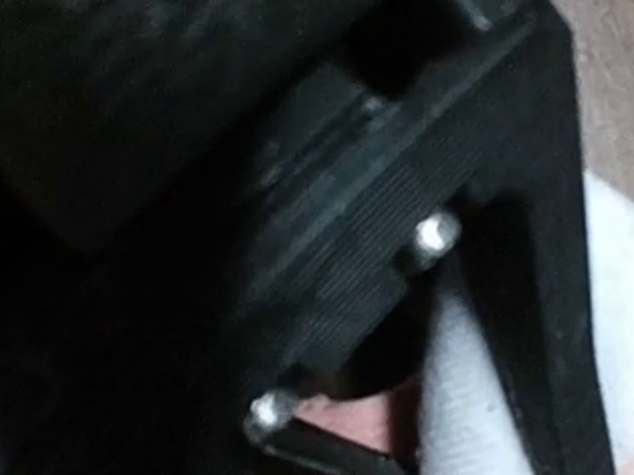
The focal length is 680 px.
Operator: What depth would a depth sensor at the camera report for the point at (81, 11) in centimetres? Roughly is fine. Spell it out.
Robot: Three centimetres
Operator: Let me check the distance from the point at (81, 11) to the point at (350, 188). (Unit: centimetres) Roughly is fine. Spell it out.
Robot: Three centimetres
Operator: Distance from camera to the point at (65, 162): does it exceed 7 centimetres?
Robot: No
